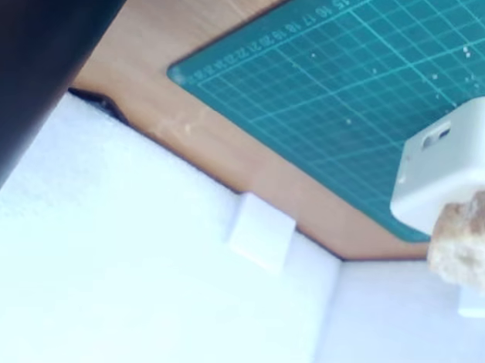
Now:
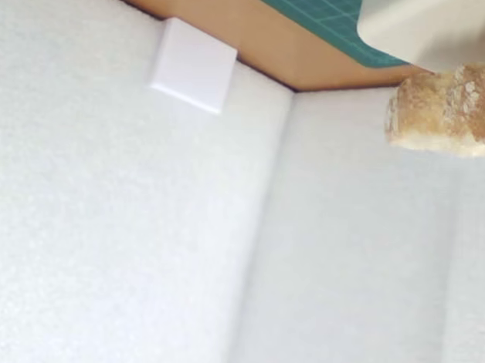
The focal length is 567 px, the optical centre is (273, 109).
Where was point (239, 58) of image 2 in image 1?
[297, 228]
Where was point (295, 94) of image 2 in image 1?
[342, 262]
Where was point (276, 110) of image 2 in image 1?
[326, 275]
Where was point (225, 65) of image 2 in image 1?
[286, 233]
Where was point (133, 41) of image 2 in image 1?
[217, 208]
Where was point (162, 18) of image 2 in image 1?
[240, 193]
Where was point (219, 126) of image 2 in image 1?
[278, 285]
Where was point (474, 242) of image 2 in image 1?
out of view
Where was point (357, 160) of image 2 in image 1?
[397, 323]
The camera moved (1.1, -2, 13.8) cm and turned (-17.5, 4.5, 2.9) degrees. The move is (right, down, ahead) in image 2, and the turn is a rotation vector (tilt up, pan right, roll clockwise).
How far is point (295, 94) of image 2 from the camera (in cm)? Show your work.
Same point in image 1: (342, 262)
Lens distortion: small
Corrected for the turn = (342, 262) rotated by (17.5, -4.5, -2.9) degrees = (298, 82)
Shift in y = 82 − 94 = -12 px
Pixels from centre = 82 − 109 = -27 px
Depth = (focal length × move down − pixels from centre × move ahead) ÷ shift = (567 × (-2) − (-27) × 13.8) ÷ (-12) = (-1134 − (-372.6)) ÷ (-12) = -761.4 ÷ (-12) = 63.4 cm
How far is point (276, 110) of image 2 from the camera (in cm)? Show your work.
Same point in image 1: (326, 275)
Lens distortion: small
Corrected for the turn = (326, 275) rotated by (17.5, -4.5, -2.9) degrees = (283, 95)
Shift in y = 95 − 110 = -15 px
Pixels from centre = 95 − 109 = -14 px
Depth = (focal length × move down − pixels from centre × move ahead) ÷ shift = (567 × (-2) − (-14) × 13.8) ÷ (-15) = (-1134 − (-193.2)) ÷ (-15) = -940.8 ÷ (-15) = 62.7 cm
